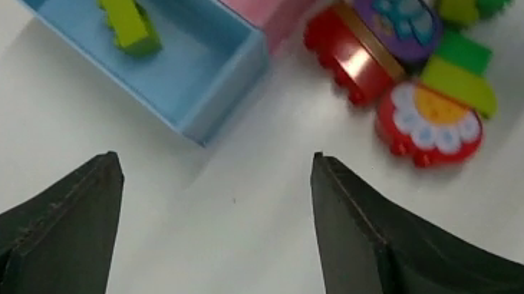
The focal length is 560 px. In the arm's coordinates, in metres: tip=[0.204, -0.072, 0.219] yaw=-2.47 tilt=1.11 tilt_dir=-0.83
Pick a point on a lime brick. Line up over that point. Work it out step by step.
Lime brick: at (127, 22)
Where the gripper would land: (278, 209)
Offset right in the picture ≈ -0.093 m
Offset up in the picture ≈ 0.118 m
Picture right, in the arm's axes = (cos(yaw), sin(yaw)) = (cos(-2.47), sin(-2.47)) = (-0.783, -0.622)
Picture up, in the arm's axes = (-sin(yaw), cos(yaw)) = (0.622, -0.783)
Move = offset right × picture right + offset up × picture up = -0.093 × (-0.783, -0.622) + 0.118 × (0.622, -0.783) = (0.146, -0.035) m
Target = tip + move = (0.204, -0.072) + (0.146, -0.035) = (0.350, -0.107) m
Distance to move = √(0.146² + (-0.035)²) = 0.150 m
Lined up already (within 0.02 m)? 0.150 ≥ 0.02, so no
